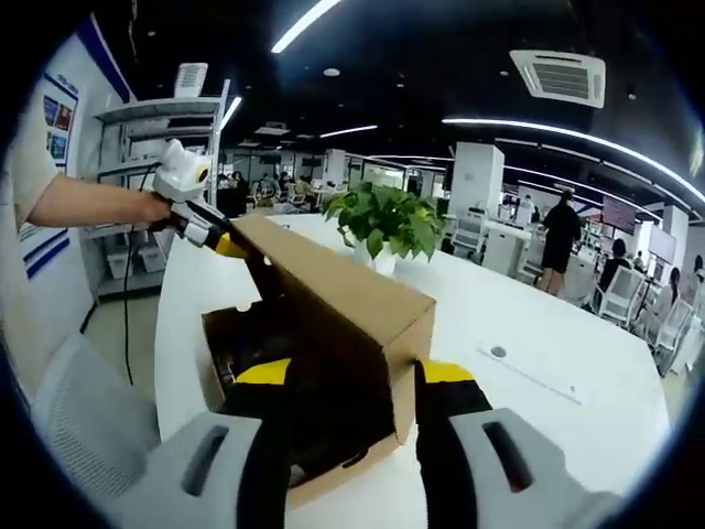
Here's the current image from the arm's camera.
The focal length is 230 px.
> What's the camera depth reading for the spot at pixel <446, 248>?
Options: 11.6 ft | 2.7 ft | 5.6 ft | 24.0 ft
11.6 ft
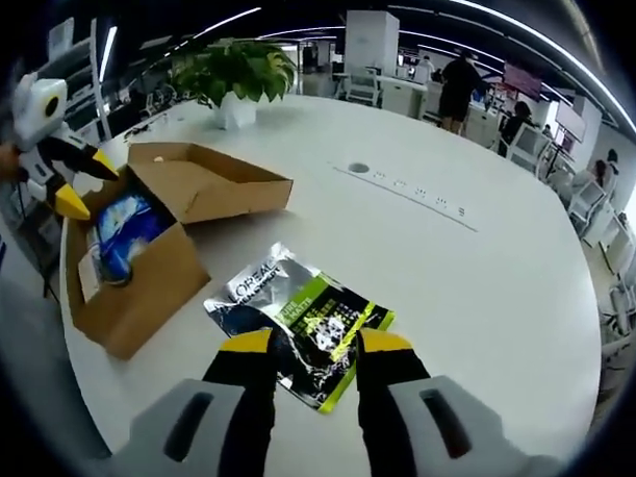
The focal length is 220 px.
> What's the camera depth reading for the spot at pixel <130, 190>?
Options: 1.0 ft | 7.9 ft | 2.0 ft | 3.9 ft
1.0 ft
